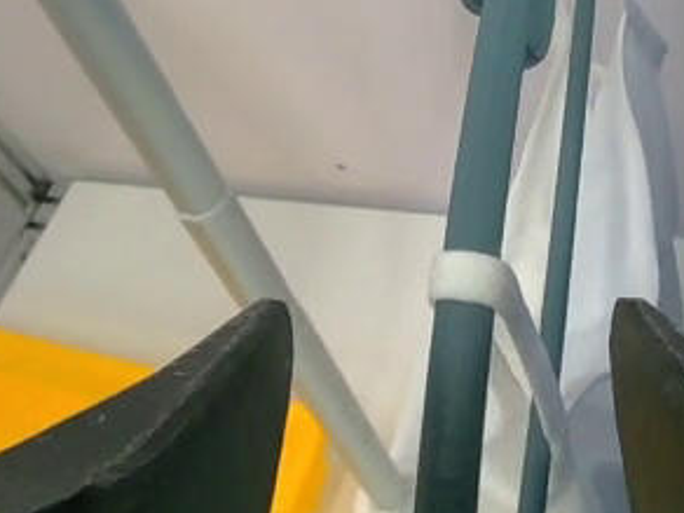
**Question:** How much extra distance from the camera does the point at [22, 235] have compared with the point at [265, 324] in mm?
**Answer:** Depth difference is 793 millimeters.

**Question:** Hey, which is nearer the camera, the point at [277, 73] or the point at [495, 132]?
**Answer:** The point at [495, 132] is closer.

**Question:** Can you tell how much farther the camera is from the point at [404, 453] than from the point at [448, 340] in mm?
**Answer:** 476 millimeters behind.

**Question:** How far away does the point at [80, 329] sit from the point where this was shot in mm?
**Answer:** 795 millimeters from the camera.

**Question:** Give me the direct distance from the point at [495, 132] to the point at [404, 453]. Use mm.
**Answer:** It comes to 490 millimeters.

